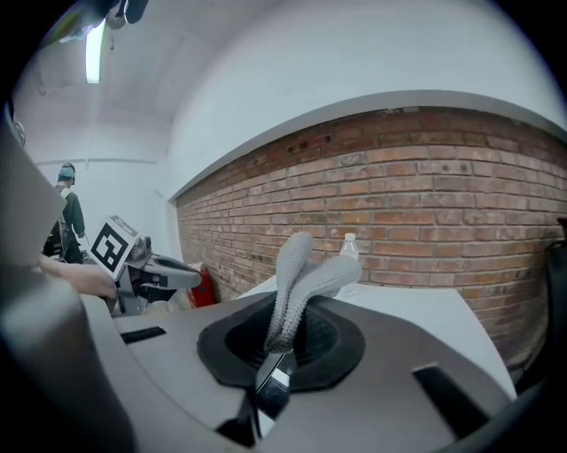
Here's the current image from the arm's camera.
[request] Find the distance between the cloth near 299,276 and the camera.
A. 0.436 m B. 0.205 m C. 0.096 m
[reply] C.
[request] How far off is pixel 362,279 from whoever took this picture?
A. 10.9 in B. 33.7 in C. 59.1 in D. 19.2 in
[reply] D.
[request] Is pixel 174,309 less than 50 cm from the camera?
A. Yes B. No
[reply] B.
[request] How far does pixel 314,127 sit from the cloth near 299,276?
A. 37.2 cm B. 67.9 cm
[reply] B.
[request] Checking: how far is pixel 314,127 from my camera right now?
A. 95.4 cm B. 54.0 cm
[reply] B.
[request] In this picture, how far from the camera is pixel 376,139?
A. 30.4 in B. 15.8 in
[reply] B.
